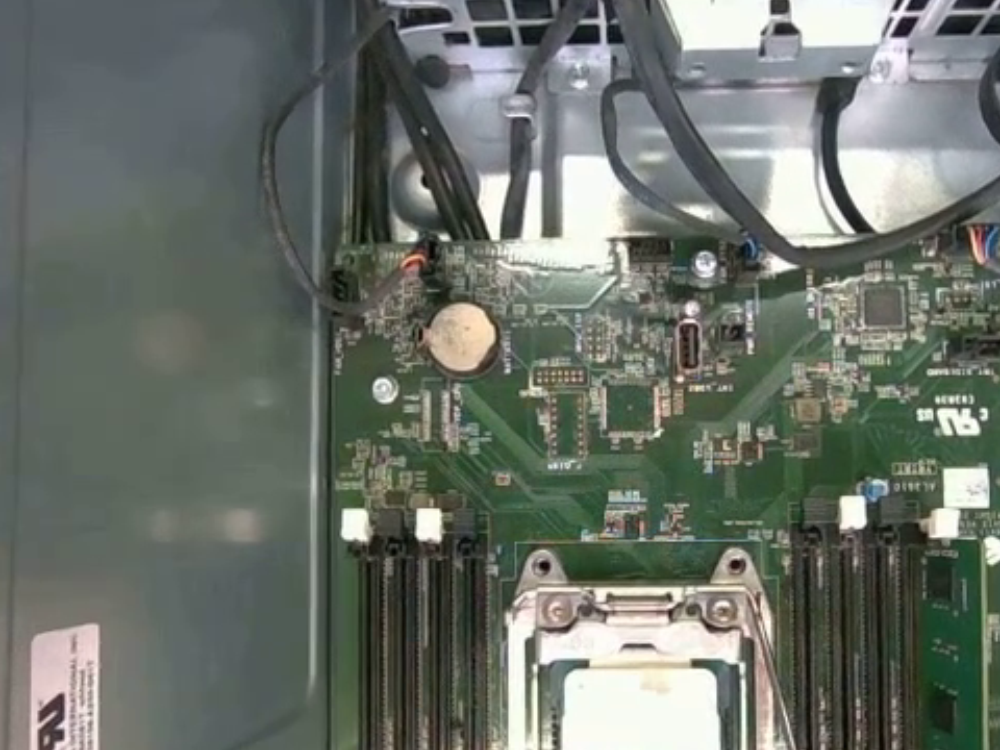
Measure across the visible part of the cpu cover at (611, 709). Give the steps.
Actual size ≈ 7.6 cm
Edges: (506, 711), (773, 708)
Apparent size = √((773 − 506)² + (711 − 708)²) = 267 px
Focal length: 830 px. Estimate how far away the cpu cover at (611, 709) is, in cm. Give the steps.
Distance = focal length × actual size / apparent size = 830 × 7.6 / 267 = 23.6 cm
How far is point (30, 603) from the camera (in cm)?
12.4
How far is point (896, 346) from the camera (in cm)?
23.9
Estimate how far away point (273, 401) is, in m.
0.21
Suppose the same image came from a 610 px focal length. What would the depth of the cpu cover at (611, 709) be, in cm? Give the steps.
Distance = focal length × actual size / apparent size = 610 × 7.6 / 267 = 17.4 cm
